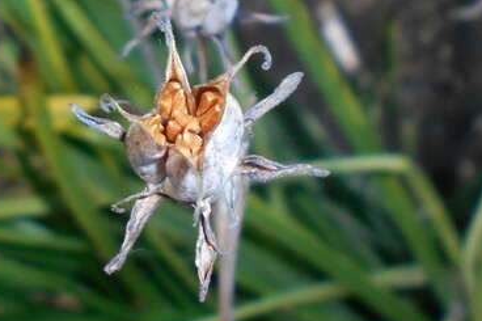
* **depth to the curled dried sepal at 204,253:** 10.0 centimetres
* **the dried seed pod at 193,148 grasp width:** 2.2 centimetres
